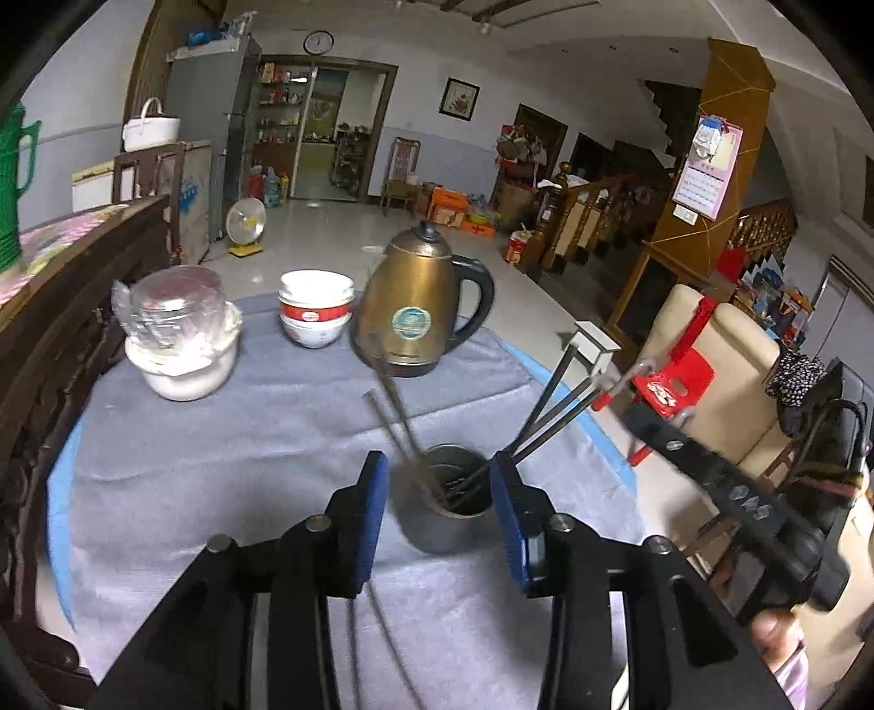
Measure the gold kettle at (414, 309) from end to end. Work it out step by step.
Real size ≈ 18.9 cm
Opposite edges: (381, 354), (457, 255)
Apparent size = √((457 - 381)² + (354 - 255)²) = 125 px
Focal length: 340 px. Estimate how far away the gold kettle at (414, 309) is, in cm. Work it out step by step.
Distance = focal length · real size / apparent size = 340 · 18.9 / 125 = 51.4 cm
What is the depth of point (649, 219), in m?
2.868
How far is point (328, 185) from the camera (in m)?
4.062
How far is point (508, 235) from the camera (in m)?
4.402
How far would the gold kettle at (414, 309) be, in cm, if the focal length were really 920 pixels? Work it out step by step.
Distance = focal length · real size / apparent size = 920 · 18.9 / 125 = 139.1 cm
